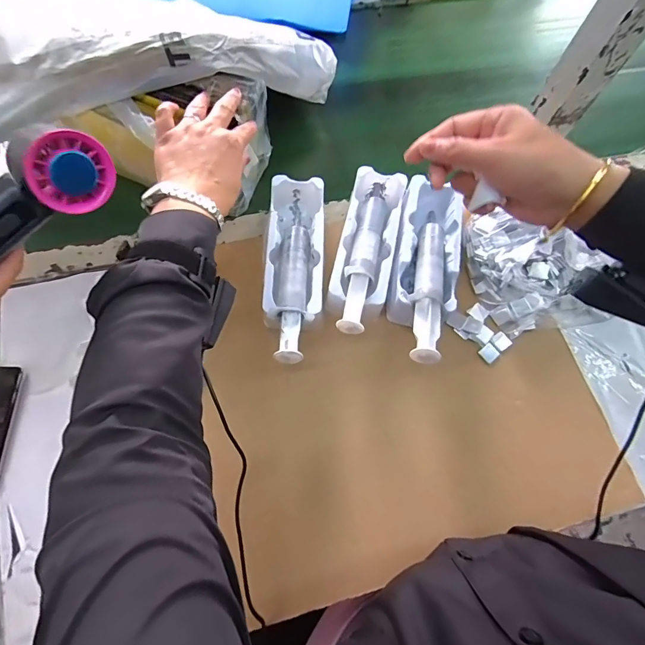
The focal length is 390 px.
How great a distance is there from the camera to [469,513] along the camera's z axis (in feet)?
1.355

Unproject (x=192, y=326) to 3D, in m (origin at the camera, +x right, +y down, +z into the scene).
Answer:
(-0.098, 0.002, 0.294)

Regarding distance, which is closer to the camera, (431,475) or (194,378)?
(194,378)

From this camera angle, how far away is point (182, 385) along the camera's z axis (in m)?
0.275

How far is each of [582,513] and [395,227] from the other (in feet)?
1.201

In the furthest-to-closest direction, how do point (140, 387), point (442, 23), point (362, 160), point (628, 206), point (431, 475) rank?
point (442, 23) > point (362, 160) > point (431, 475) > point (628, 206) > point (140, 387)

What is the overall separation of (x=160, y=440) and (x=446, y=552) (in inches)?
8.77

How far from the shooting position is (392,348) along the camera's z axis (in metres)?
0.464

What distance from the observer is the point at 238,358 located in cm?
46.3

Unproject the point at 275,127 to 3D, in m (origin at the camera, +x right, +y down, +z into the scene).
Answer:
(-0.077, -0.320, 0.627)

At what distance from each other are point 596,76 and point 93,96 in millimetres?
530

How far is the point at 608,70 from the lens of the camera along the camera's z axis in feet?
1.201

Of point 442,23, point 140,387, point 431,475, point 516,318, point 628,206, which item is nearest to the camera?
point 140,387

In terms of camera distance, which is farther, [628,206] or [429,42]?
[429,42]

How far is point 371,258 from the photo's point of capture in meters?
0.449

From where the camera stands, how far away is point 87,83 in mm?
423

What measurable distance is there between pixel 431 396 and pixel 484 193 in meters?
0.233

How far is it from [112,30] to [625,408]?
73.2 cm

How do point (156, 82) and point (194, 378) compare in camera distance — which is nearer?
point (194, 378)

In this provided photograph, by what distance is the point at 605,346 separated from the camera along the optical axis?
0.490 metres

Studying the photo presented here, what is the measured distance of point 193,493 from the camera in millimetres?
229

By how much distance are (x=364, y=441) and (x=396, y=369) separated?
3.48 inches

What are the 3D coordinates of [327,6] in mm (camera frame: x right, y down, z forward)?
(8, -509, 605)
